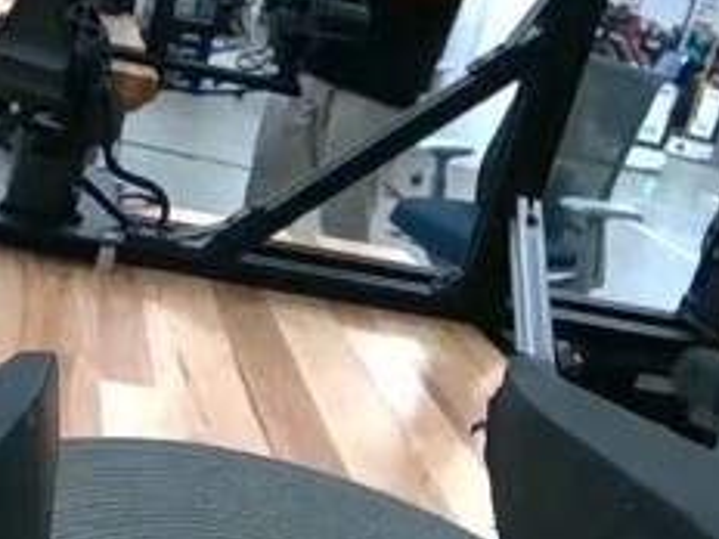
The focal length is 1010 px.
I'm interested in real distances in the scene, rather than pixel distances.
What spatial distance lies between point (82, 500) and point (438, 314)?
440 mm

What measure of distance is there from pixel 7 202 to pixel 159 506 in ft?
1.142

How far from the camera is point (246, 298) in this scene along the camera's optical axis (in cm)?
74.6

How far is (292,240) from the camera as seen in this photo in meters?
0.841

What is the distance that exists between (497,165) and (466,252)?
85 millimetres

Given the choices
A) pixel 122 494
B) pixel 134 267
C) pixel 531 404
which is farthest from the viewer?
pixel 134 267

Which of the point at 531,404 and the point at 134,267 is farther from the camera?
the point at 134,267

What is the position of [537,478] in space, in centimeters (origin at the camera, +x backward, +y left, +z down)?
(-9.8, -1.6, 1.9)

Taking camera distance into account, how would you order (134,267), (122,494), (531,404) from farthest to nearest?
(134,267) → (122,494) → (531,404)

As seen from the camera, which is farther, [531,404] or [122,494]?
[122,494]

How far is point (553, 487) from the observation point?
0.311 ft

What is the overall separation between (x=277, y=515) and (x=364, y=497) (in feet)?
0.195

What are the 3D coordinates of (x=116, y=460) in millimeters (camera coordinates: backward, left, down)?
(-480, 119, 93)

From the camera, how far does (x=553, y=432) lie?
0.094 metres

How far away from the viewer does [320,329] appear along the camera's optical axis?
729mm

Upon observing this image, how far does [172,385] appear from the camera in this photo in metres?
0.580

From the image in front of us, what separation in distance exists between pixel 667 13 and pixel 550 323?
11.506 ft

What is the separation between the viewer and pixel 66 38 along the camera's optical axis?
0.663 meters

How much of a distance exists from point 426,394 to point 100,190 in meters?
0.295

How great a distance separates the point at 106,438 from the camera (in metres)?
0.497

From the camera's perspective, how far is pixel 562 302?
2.852ft

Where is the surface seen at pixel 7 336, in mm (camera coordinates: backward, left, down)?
(-573, 209, 40)
